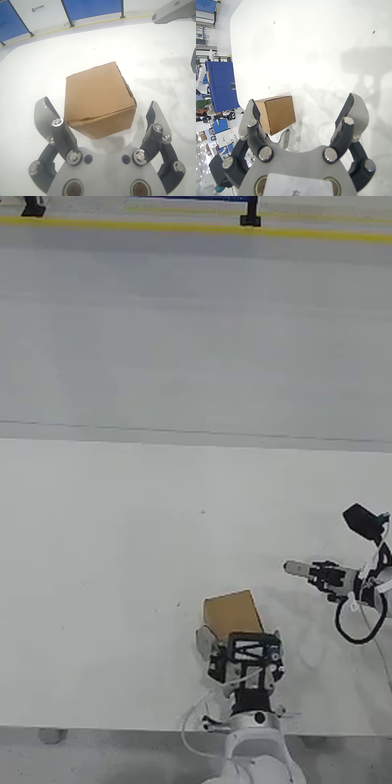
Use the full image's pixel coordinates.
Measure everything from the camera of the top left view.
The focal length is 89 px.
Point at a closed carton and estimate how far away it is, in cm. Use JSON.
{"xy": [97, 96], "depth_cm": 10.6}
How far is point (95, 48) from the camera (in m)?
0.325
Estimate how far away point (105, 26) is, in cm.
220.5
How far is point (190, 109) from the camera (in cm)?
16.2
